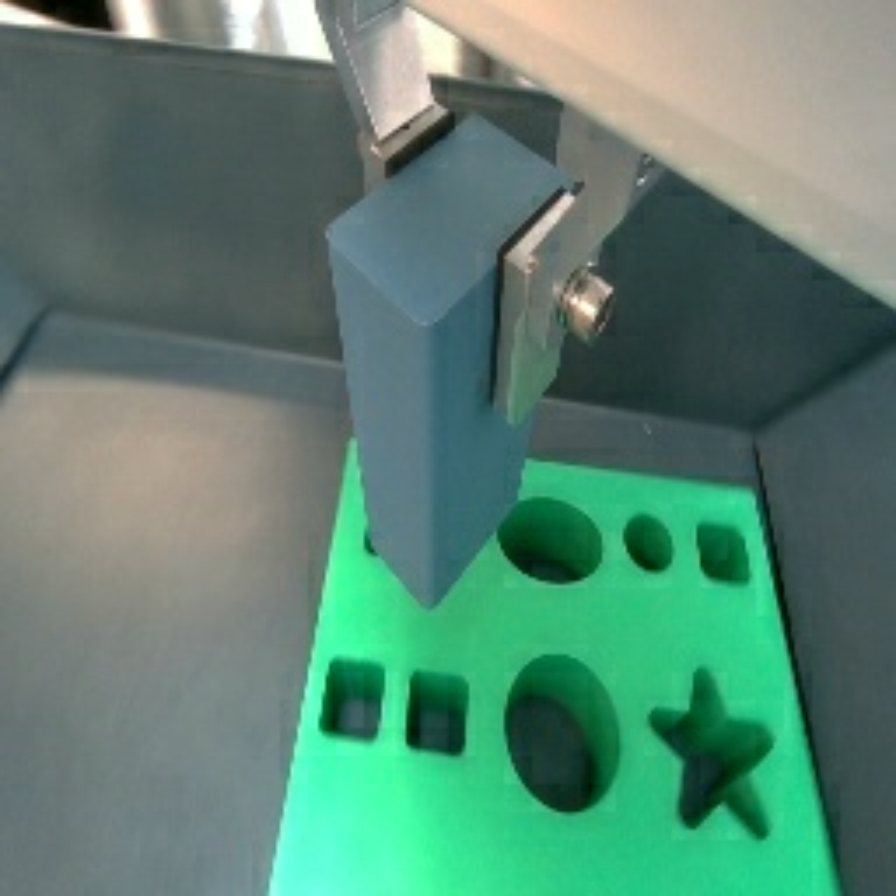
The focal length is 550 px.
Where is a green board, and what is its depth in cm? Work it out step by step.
Location: (603, 701)
Opposite edges: (309, 672), (789, 672)
Size in pixels = 789 − 309 = 480 px
Physical size ≈ 23.1 cm
Distance from the camera = focal length × physical size ÷ size in pixels = 550 × 23.1 ÷ 480 = 26.5 cm
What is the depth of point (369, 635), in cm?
26.6
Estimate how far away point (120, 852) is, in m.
0.263
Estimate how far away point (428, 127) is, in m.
0.126
